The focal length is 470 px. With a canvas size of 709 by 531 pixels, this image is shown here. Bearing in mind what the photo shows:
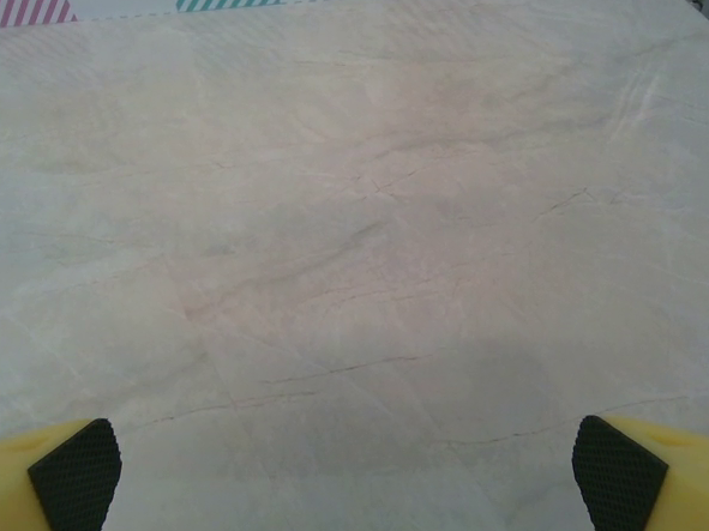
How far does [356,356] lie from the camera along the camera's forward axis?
0.18 metres

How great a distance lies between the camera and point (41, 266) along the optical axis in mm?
210

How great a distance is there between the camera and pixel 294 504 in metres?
0.15

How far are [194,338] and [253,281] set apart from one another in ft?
0.11

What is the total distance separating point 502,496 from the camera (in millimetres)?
147

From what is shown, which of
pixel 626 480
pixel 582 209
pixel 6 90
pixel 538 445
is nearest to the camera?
pixel 626 480

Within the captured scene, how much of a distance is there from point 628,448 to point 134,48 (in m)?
0.37

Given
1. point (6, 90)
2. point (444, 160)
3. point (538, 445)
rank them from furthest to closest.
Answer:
point (6, 90) > point (444, 160) > point (538, 445)

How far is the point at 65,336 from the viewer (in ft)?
0.61

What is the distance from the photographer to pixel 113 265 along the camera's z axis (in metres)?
0.21

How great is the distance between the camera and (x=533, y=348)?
0.580 ft

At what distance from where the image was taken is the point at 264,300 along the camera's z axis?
0.19 metres

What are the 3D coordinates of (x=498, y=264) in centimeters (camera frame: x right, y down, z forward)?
(6.1, -0.1, 20.1)

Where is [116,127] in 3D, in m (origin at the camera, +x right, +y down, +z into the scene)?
(-0.138, -0.080, 0.268)

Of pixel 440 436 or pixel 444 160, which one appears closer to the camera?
pixel 440 436

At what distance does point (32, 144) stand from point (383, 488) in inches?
10.42

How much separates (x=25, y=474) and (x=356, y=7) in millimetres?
362

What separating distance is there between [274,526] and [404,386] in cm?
6.2

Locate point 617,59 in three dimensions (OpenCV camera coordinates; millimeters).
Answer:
(160, -126, 290)

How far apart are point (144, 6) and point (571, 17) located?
31.2cm

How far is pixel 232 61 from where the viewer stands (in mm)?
307

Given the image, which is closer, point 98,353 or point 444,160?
point 98,353

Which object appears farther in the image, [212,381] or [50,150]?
[50,150]
